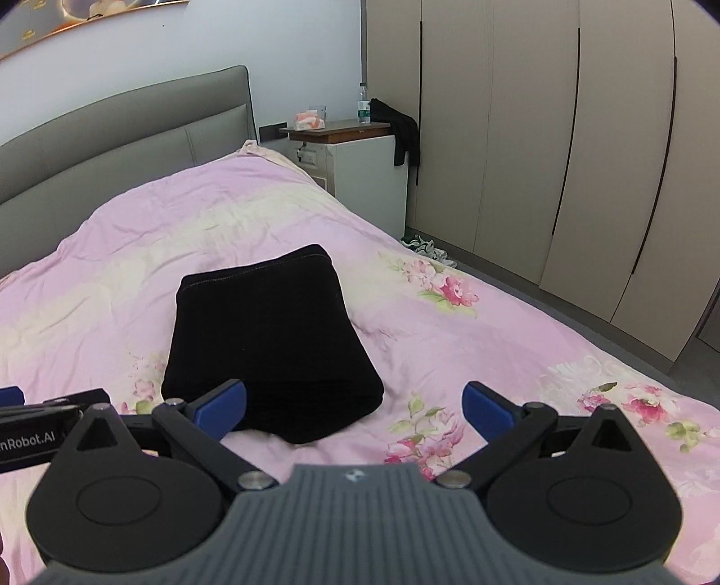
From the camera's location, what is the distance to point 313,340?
0.477m

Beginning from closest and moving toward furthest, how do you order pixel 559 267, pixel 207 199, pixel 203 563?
pixel 203 563 < pixel 207 199 < pixel 559 267

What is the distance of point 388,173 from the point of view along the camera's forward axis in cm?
175.8

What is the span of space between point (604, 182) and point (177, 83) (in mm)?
1851

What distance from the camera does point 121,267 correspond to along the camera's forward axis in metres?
0.707

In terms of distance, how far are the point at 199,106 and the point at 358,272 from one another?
1146 millimetres

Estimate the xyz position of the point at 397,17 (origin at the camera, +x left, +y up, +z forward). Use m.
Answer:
(-0.224, 1.608, 1.385)

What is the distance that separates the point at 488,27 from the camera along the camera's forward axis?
1.076m

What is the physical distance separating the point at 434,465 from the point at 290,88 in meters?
1.841

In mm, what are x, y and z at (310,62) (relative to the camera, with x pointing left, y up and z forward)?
(260, 1337, 1520)

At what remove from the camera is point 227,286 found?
52.9cm

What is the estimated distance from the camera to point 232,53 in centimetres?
122.9

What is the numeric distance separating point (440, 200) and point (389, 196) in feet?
0.957

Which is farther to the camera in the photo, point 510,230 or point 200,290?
point 510,230

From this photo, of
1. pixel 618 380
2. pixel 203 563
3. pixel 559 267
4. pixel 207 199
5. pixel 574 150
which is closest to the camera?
pixel 203 563

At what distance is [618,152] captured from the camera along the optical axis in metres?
0.947

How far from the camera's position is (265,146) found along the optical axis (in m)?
1.594

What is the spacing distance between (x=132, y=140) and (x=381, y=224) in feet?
4.537

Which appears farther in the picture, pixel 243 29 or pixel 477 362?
pixel 243 29

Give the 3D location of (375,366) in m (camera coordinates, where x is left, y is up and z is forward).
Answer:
(-0.028, -0.097, 0.522)

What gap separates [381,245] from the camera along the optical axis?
77.1 cm

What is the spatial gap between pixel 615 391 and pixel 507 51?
1441mm

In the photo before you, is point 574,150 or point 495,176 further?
point 495,176
